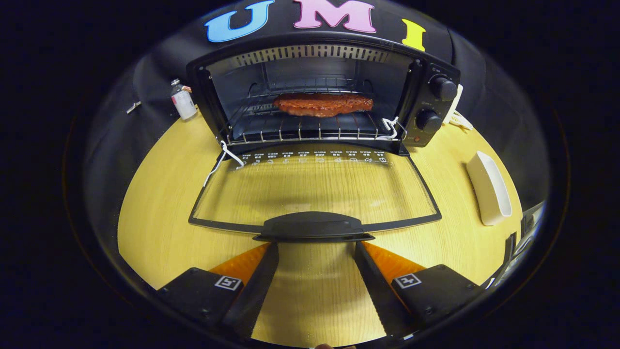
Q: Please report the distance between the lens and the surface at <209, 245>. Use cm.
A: 14.6 cm
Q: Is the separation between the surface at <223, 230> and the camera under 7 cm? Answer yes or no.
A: no
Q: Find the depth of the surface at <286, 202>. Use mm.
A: 183 mm
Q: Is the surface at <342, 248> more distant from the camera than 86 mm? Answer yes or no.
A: yes
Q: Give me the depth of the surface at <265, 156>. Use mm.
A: 229 mm
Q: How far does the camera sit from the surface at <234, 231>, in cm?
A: 15.6 cm
